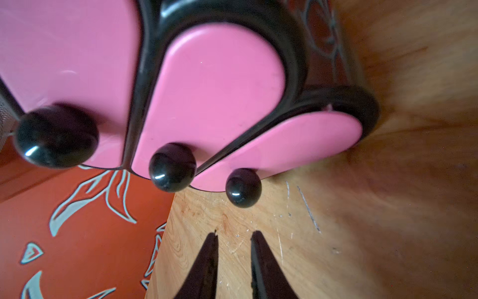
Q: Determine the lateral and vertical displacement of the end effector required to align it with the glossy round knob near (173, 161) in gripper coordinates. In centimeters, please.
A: 3.6 to the left, 3.7 up
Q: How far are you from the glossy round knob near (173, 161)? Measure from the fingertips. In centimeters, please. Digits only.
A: 5.6
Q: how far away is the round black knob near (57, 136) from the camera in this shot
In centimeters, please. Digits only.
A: 7.5
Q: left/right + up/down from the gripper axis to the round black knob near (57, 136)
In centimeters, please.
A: 8.0 to the left, 5.8 up
